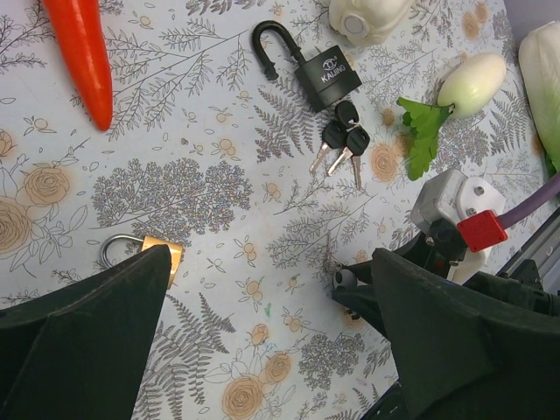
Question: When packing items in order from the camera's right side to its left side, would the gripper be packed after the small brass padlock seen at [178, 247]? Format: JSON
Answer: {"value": "no"}

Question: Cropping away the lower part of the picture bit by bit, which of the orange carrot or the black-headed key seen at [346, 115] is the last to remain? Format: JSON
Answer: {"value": "the orange carrot"}

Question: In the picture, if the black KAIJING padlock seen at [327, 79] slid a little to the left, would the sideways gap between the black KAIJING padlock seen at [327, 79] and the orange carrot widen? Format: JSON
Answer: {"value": "no"}

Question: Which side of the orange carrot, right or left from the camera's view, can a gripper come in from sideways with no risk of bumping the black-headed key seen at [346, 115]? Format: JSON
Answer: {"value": "left"}

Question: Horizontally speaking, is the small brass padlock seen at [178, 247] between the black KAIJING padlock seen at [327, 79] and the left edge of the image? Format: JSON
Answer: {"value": "yes"}

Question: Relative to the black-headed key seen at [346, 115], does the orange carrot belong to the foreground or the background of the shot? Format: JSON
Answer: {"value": "the foreground"}

